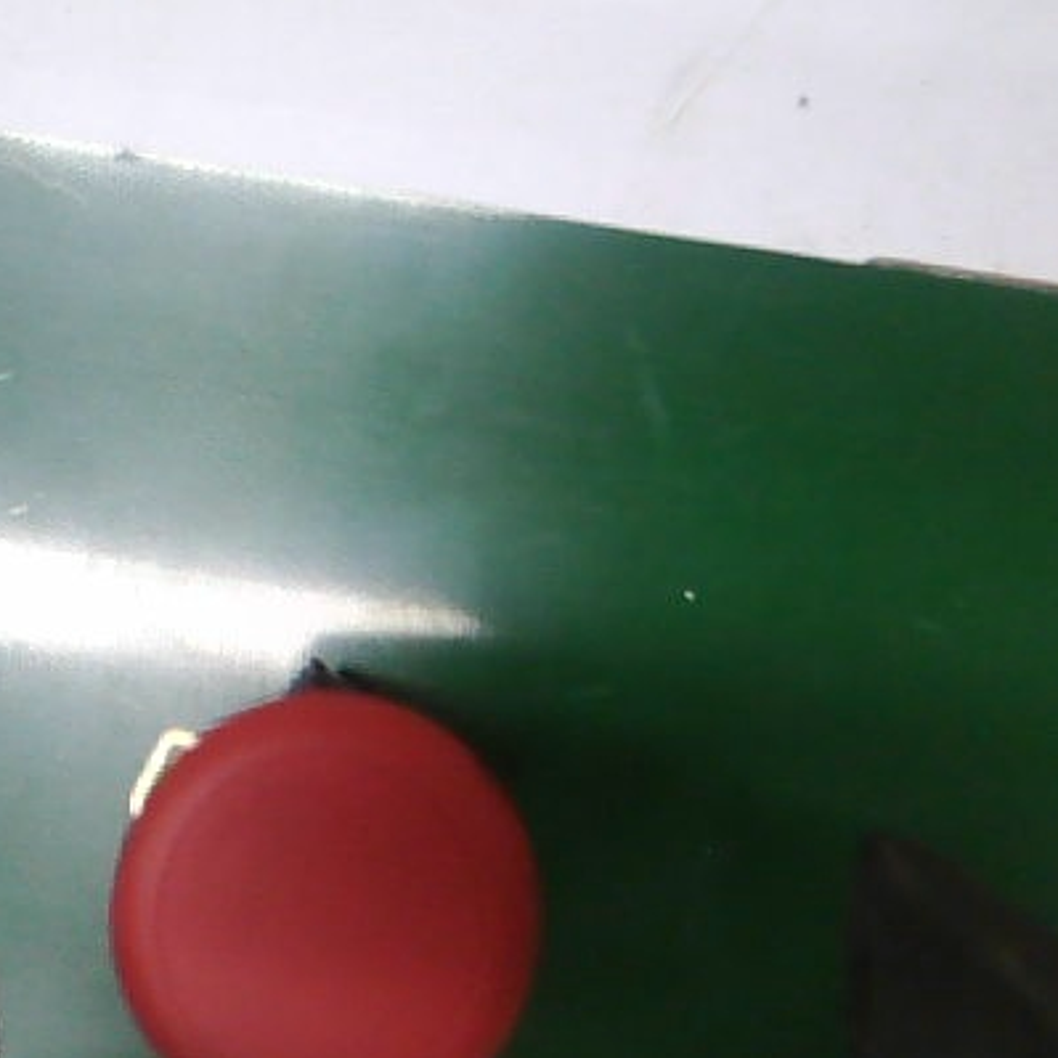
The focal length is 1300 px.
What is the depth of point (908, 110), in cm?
26.8
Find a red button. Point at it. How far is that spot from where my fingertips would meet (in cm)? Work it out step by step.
Where the fingertips would meet: pixel (436, 956), depth ≈ 11.7 cm
Red button: pixel (324, 905), depth ≈ 12.8 cm
Ahead = object depth − fingertip depth = 12.8 − 11.7 = 1.1 cm
Right of the fingertips ≈ -1.1 cm
Down from the fingertips ≈ -0.2 cm
Total distance = √(ahead² + right² + down²) = √(1.1² + (-1.1)² + (-0.2)²) = 1.6 cm
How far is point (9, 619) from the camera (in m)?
0.190
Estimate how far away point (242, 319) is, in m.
0.194
